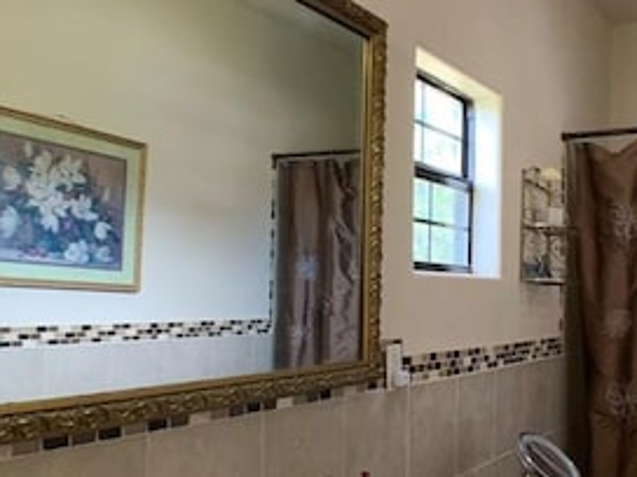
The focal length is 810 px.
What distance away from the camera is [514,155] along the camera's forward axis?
255cm

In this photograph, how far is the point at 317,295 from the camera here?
1.61m

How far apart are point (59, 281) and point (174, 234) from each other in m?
0.23

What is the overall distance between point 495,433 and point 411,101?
1029 millimetres

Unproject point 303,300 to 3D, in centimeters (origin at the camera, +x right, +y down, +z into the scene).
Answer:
(-3, 12, 158)

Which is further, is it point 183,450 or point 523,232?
point 523,232

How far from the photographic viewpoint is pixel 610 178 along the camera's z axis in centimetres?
294

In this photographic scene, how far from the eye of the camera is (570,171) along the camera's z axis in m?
3.00

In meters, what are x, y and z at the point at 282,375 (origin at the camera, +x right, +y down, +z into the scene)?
(-0.07, 0.26, 1.49)

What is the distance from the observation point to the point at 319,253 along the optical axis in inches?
64.3

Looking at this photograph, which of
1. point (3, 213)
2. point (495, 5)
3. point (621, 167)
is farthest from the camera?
point (621, 167)

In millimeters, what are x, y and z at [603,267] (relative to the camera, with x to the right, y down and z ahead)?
(1058, 112, 2942)

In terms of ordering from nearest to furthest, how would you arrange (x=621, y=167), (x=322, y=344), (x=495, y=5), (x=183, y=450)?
(x=183, y=450), (x=322, y=344), (x=495, y=5), (x=621, y=167)

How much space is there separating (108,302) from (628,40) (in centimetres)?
307

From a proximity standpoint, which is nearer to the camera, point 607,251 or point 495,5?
point 495,5

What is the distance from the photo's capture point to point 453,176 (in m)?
2.30

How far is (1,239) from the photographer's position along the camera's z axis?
1095mm

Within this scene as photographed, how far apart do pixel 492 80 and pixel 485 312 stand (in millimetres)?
682

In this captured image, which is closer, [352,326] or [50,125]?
[50,125]

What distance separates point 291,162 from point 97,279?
1.71 feet

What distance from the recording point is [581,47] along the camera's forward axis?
319 centimetres

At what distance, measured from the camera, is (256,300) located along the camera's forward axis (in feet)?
4.91

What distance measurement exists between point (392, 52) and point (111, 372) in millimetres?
1027
